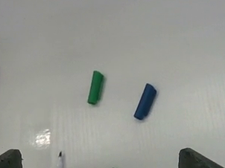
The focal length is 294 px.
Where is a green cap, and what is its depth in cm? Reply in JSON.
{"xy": [95, 87], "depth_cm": 35.9}
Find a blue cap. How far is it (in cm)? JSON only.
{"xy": [145, 101], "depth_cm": 33.1}
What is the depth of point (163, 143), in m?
0.318
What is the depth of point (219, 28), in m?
0.333
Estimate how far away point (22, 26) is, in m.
0.451
